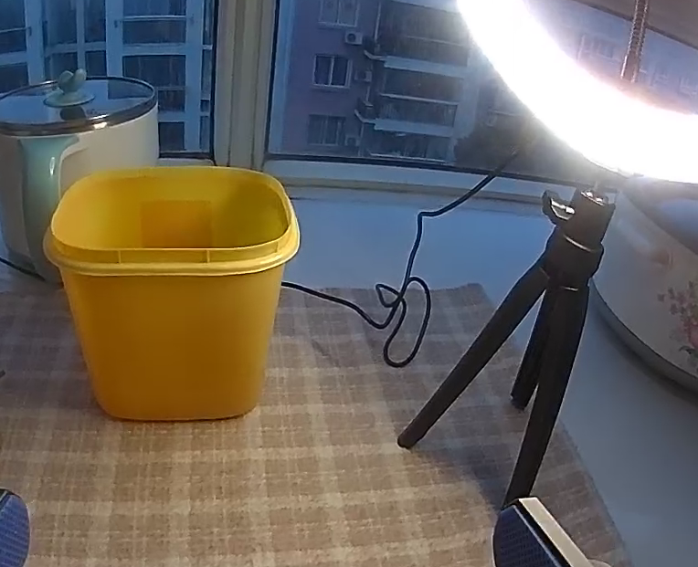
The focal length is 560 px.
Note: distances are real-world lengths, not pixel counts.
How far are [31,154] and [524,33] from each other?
363mm

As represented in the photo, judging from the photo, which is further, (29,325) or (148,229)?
(29,325)

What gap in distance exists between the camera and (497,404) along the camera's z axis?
42.8 cm

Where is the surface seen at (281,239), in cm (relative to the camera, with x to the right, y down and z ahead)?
(-3.6, -2.4, 30.4)

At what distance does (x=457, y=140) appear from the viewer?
75.3 cm

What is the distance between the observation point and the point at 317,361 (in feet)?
1.434

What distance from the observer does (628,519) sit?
0.345m

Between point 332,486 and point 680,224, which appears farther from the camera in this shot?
point 680,224

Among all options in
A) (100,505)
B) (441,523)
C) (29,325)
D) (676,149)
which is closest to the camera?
(676,149)

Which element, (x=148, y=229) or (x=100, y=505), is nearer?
(x=100, y=505)

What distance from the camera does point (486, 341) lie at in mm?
330

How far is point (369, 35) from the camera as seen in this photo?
64.3 centimetres

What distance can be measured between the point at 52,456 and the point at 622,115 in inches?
15.15

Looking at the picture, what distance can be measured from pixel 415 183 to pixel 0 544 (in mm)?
694

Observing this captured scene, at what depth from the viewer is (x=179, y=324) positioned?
304mm

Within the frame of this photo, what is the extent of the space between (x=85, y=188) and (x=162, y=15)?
14.00 inches

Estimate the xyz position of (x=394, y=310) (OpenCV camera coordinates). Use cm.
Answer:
(4.0, 2.4, 50.1)

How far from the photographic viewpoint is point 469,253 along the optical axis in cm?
63.0

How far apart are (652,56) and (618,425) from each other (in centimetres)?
60.3

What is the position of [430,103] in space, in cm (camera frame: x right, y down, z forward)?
(11.3, -23.7, 71.4)

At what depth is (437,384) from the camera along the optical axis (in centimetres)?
43.8

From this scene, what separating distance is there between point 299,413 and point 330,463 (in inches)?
1.89

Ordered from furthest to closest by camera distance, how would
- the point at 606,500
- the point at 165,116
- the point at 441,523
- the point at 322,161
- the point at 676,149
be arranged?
the point at 322,161 > the point at 165,116 > the point at 606,500 > the point at 441,523 > the point at 676,149
